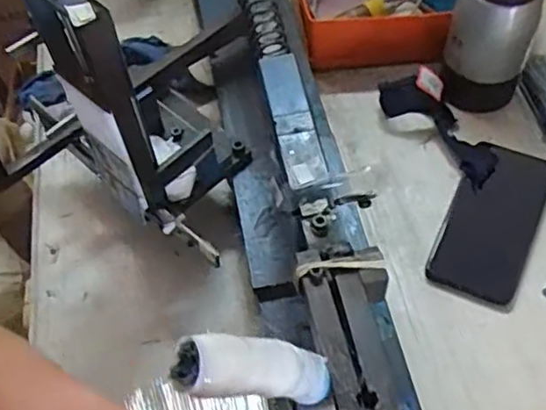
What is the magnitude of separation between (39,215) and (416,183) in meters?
0.375

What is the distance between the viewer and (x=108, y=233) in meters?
0.597

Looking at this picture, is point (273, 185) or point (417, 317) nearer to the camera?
point (273, 185)

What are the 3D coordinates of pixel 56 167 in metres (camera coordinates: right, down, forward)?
(-0.217, -0.038, 0.630)

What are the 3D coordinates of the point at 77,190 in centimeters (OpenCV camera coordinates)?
(-19.8, -1.5, 63.7)

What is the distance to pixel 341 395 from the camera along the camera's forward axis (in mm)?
327

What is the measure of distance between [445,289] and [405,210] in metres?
0.087

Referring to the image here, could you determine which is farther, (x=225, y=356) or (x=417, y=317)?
(x=417, y=317)

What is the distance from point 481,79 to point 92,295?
1.403ft

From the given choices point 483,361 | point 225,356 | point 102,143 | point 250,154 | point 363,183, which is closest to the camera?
point 225,356

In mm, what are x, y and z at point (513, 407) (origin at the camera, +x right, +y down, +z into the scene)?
(189, 159, 485)

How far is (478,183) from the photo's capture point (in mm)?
594

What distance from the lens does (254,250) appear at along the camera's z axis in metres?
0.511

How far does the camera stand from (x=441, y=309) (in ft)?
1.747

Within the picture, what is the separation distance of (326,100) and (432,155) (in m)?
0.136

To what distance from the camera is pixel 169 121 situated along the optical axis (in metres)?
0.559

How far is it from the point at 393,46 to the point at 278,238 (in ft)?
0.951

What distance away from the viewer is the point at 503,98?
64.5 centimetres

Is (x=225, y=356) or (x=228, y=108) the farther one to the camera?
(x=228, y=108)

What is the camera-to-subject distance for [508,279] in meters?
0.540

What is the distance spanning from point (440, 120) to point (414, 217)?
0.413 ft

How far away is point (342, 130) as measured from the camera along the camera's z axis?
26.15 inches

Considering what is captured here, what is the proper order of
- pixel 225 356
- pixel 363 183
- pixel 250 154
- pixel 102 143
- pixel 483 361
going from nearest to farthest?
pixel 225 356 → pixel 363 183 → pixel 102 143 → pixel 483 361 → pixel 250 154
